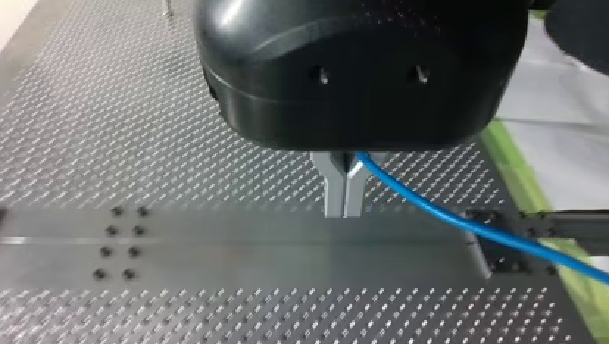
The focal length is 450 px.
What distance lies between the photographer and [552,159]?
70.2cm

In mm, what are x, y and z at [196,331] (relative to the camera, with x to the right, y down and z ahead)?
(-109, 162, 451)

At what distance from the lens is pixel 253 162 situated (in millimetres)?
633

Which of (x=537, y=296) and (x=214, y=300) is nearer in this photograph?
(x=214, y=300)

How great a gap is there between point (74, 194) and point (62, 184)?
0.03 metres

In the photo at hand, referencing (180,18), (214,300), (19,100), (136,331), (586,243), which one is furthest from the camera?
(180,18)

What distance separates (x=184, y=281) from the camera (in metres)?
0.49

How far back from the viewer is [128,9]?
909mm

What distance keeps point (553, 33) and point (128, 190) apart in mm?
1004

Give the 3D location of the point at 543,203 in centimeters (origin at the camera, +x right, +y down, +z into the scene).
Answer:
(33.8, 4.5, 62.9)

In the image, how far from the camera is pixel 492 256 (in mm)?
549

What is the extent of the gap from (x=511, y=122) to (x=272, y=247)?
1.586 ft

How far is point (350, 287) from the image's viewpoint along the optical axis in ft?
1.65

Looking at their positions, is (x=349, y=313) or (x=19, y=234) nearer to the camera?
(x=349, y=313)

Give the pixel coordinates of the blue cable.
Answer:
(465, 227)

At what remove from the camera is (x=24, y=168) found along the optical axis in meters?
0.59

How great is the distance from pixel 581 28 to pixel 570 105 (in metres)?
0.28

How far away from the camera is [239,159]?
63.5 cm
